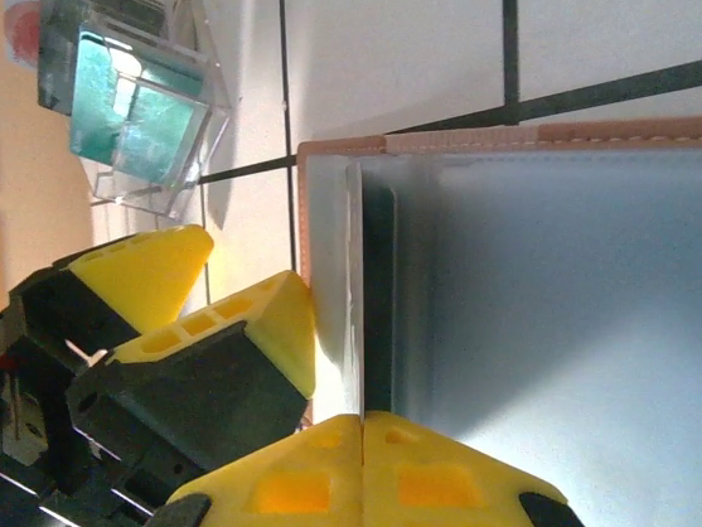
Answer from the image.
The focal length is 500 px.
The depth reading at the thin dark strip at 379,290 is 12.7 cm.
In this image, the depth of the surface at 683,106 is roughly 7.9 cm.
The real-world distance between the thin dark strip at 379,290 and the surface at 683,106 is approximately 7.4 cm.
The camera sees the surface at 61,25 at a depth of 24.0 cm.
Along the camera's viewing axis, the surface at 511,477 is 6.6 cm out.
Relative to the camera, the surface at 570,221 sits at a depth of 8.8 cm.
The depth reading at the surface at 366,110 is 14.6 cm.
